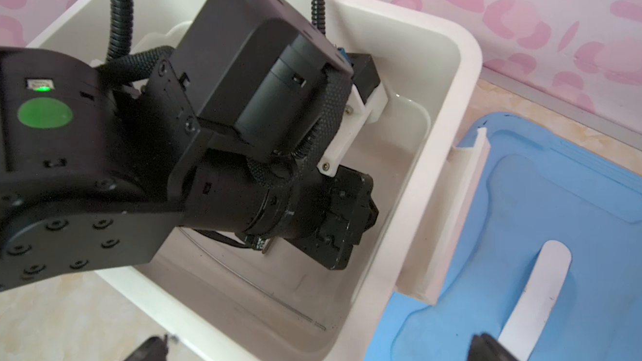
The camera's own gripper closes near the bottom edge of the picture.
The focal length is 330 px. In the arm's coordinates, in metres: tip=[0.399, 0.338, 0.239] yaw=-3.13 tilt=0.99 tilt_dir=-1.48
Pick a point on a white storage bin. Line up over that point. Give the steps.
White storage bin: at (256, 339)
Where the gripper would land: (328, 357)
Gap right in the image ≈ -0.038 m
Gap up in the image ≈ 0.008 m
Image right, in the arm's axes = (cos(yaw), sin(yaw)) = (cos(-3.13), sin(-3.13)) = (-1.000, -0.012)
Image up, in the arm's axes = (-sin(yaw), cos(yaw)) = (0.012, -1.000)
Move = gap right * image right + gap up * image up = -0.038 * (-1.000, -0.012) + 0.008 * (0.012, -1.000) = (0.038, -0.008) m
New position = tip + move = (0.399, 0.338) + (0.038, -0.008) = (0.437, 0.330) m
Distance to move = sqrt(0.038^2 + (-0.008)^2) = 0.039 m
Lined up to begin with (within 0.02 m)? 0.039 >= 0.02, so no
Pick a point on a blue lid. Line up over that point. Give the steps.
Blue lid: at (627, 349)
Where the gripper would land: (328, 357)
Gap right in the image ≈ 0.228 m
Gap up in the image ≈ 0.005 m
Image right, in the arm's axes = (cos(yaw), sin(yaw)) = (cos(-3.13), sin(-3.13)) = (-1.000, -0.012)
Image up, in the arm's axes = (-sin(yaw), cos(yaw)) = (0.012, -1.000)
Move = gap right * image right + gap up * image up = 0.228 * (-1.000, -0.012) + 0.005 * (0.012, -1.000) = (-0.228, -0.008) m
New position = tip + move = (0.399, 0.338) + (-0.228, -0.008) = (0.171, 0.330) m
Distance to move = sqrt((-0.228)^2 + (-0.008)^2) = 0.228 m
Lined up to begin with (within 0.02 m)? 0.228 >= 0.02, so no
